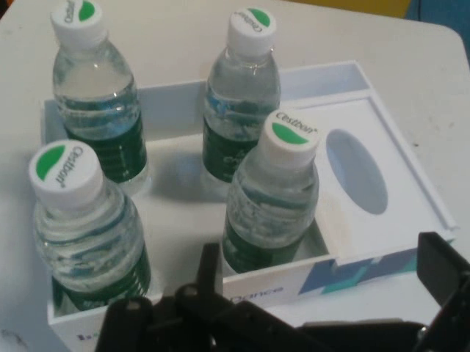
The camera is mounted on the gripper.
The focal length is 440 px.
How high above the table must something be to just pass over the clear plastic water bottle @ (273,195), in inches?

Measured up from the table, the highest point of the clear plastic water bottle @ (273,195) is at 7.4 in.

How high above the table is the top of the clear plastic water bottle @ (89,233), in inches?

Measured up from the table, the highest point of the clear plastic water bottle @ (89,233) is at 7.3 in.

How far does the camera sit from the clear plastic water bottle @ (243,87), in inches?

The depth of the clear plastic water bottle @ (243,87) is 12.4 in.

